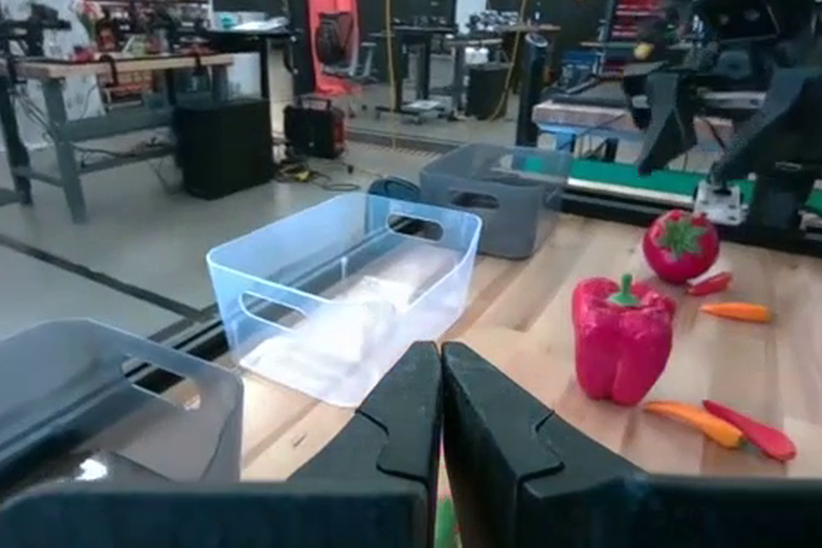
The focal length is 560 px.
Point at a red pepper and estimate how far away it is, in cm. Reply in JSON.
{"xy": [621, 312], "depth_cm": 34.4}
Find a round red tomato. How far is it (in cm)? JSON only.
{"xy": [683, 236], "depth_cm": 51.5}
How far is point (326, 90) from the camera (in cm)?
484.8
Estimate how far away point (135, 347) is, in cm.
30.3
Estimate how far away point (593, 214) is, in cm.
72.3
